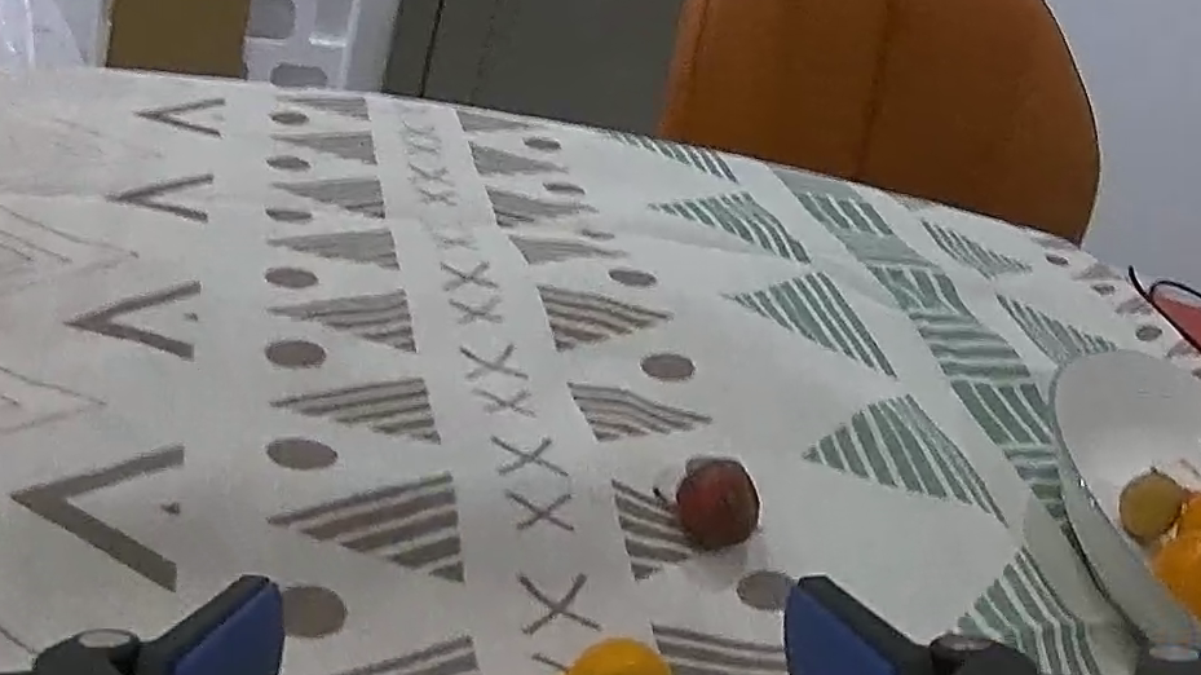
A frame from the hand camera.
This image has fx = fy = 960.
Of the small red fruit at (x=718, y=501) and the white plate at (x=1127, y=413), the one nearer the lens is the small red fruit.
To grasp the small red fruit at (x=718, y=501), the gripper must open about 23 millimetres.
